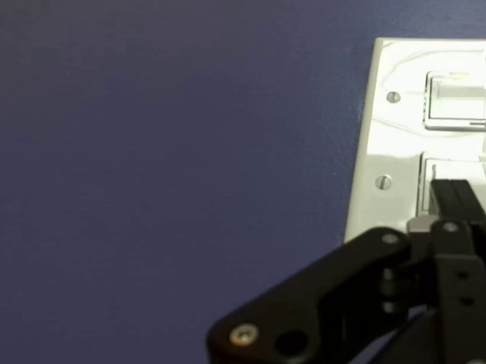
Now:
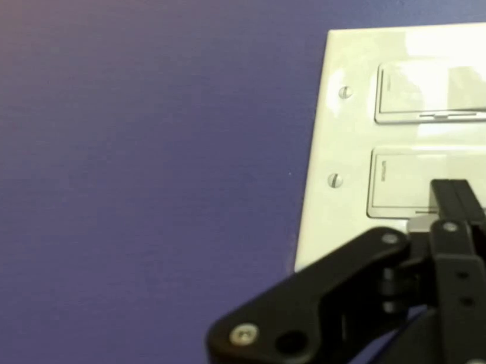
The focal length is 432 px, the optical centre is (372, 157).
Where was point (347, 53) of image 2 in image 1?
[395, 60]
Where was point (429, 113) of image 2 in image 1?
[480, 121]
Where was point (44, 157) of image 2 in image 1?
[80, 143]
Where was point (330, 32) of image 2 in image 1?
[378, 39]
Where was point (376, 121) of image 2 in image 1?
[426, 126]
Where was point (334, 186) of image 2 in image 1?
[382, 188]
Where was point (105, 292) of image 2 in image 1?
[139, 283]
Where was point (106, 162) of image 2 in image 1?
[144, 151]
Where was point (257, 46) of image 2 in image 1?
[302, 48]
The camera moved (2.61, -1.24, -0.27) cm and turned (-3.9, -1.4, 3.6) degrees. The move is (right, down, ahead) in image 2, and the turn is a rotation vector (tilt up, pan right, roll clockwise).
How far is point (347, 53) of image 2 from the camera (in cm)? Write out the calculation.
In image 1: (395, 60)
Lens distortion: small
With the camera's turn undone = (395, 60) rotated by (3.9, 1.4, -3.6) degrees = (399, 27)
Disparity in x = 399 - 347 = 52 px
Pixels from centre = 399 - 372 = 27 px
Depth = (focal length × move right - pixels from centre × move ahead) / disparity = (432 × 2.61 - 27 × (-0.27)) / 52 = (1127.52 - (-7.29)) / 52 = 1134.81 / 52 = 21.8 cm
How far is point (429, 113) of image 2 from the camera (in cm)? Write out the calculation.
In image 1: (480, 121)
Lens distortion: small
With the camera's turn undone = (480, 121) rotated by (3.9, 1.4, -3.6) degrees = (489, 84)
Disparity in x = 489 - 429 = 60 px
Pixels from centre = 489 - 372 = 117 px
Depth = (focal length × move right - pixels from centre × move ahead) / disparity = (432 × 2.61 - 117 × (-0.27)) / 60 = (1127.52 - (-31.59)) / 60 = 1159.11 / 60 = 19.3 cm
